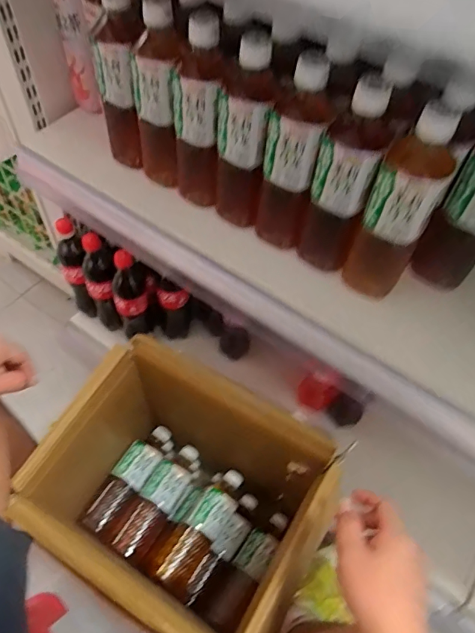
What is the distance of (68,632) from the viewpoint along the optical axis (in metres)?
0.730

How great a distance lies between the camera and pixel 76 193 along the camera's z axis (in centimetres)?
66.0

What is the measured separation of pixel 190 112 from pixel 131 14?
0.122 m

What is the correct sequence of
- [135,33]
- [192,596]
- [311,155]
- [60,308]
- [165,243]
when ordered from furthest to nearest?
[60,308], [192,596], [165,243], [135,33], [311,155]

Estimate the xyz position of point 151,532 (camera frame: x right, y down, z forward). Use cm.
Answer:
(-13.7, 34.3, 69.1)

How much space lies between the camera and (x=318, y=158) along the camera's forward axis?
0.475 metres

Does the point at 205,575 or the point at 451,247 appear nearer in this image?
the point at 451,247

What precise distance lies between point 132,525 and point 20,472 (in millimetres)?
242

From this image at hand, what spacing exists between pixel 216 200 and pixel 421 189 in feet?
0.864

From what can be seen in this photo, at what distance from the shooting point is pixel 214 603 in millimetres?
682

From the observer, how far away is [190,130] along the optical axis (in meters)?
0.544

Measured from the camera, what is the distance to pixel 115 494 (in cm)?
71.2

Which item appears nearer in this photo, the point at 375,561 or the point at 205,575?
the point at 375,561

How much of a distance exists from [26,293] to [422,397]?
103.1 centimetres

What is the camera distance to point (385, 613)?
0.332m

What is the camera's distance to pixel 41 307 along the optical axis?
1.173 m

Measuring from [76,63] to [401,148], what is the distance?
0.499 metres

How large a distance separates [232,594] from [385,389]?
0.431 m

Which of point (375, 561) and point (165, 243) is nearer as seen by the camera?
point (375, 561)

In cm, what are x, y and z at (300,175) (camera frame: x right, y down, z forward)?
(6.4, -14.2, 49.7)

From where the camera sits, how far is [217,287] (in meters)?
0.581

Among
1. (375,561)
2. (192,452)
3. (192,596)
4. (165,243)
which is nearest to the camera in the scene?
(375,561)

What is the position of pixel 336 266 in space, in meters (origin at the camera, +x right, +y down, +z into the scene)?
(0.116, -0.057, 0.565)
